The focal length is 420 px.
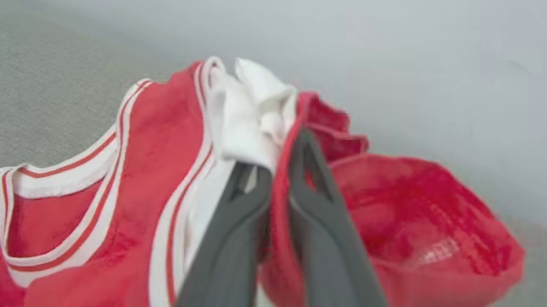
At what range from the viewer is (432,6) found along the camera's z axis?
40.8 cm

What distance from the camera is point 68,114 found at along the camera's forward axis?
36.0 cm

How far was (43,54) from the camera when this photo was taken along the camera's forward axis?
1.357 feet

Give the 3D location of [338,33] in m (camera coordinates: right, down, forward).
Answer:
(0.077, -0.142, 0.473)

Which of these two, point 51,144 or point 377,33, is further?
point 377,33

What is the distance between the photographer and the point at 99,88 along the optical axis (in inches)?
15.37

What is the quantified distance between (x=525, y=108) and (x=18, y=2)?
2.516 ft

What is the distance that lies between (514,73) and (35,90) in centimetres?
47.5

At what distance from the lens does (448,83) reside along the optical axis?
0.460 m

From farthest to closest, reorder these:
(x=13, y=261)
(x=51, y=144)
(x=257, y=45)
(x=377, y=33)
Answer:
(x=257, y=45) → (x=377, y=33) → (x=51, y=144) → (x=13, y=261)

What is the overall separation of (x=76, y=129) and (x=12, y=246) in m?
0.125

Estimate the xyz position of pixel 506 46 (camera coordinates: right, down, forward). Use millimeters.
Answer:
(237, -109, 406)

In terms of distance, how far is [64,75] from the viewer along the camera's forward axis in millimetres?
394

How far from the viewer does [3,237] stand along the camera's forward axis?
0.253 metres

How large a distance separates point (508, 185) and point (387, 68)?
0.222m

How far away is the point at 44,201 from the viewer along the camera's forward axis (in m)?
0.262

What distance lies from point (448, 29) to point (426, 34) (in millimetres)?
22

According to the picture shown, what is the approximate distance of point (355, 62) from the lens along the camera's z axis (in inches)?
19.35

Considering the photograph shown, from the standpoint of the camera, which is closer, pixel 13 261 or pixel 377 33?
pixel 13 261

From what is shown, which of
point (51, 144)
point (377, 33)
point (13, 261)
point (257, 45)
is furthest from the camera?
point (257, 45)

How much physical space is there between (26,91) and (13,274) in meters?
0.196

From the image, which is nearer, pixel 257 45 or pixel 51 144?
pixel 51 144

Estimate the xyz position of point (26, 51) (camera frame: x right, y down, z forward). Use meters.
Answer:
(-0.252, -0.105, 0.413)
